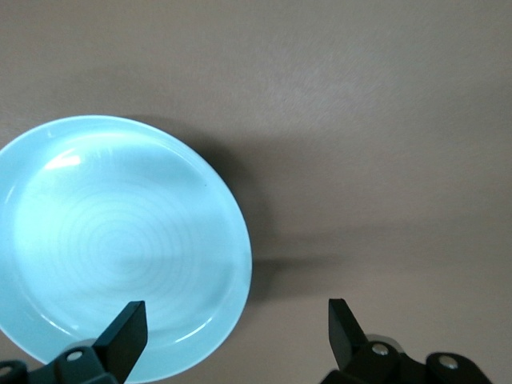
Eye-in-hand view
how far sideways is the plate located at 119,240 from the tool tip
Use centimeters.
8.7 centimeters left
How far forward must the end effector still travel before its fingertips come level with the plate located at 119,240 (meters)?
0.058 meters
